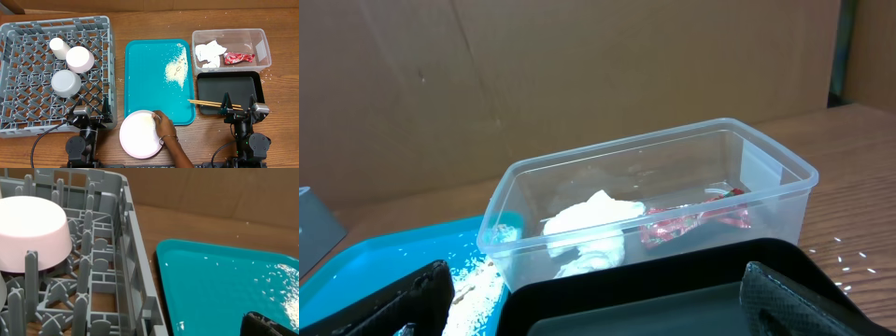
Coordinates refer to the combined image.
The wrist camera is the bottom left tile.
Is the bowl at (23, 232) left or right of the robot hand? Left
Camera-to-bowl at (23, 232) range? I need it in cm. Approx. 27.2 centimeters
